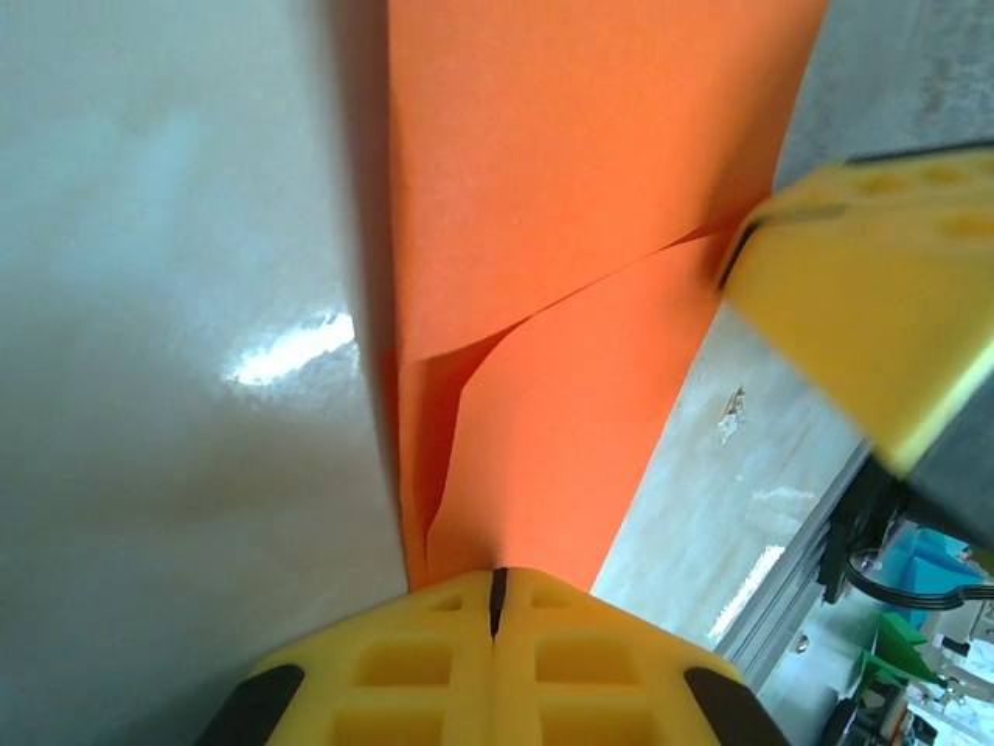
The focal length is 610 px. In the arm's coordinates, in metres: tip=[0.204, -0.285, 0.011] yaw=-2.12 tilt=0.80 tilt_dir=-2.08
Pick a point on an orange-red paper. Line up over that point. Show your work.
Orange-red paper: at (590, 233)
Spot straight below the gripper: (483, 595)
Error right in the picture ≈ 0.019 m
Error up in the picture ≈ 0.054 m
Picture right, in the arm's axes = (cos(yaw), sin(yaw)) = (cos(-2.12), sin(-2.12)) = (-0.522, -0.853)
Picture up, in the arm's axes = (-sin(yaw), cos(yaw)) = (0.853, -0.522)
Move = error right * picture right + error up * picture up = 0.019 * (-0.522, -0.853) + 0.054 * (0.853, -0.522) = (0.036, -0.044) m
Goal = tip + move = (0.204, -0.285) + (0.036, -0.044) = (0.240, -0.329) m
Distance to move = sqrt(0.036^2 + (-0.044)^2) = 0.057 m
Lined up before the move (within 0.02 m)? 0.057 >= 0.02, so no
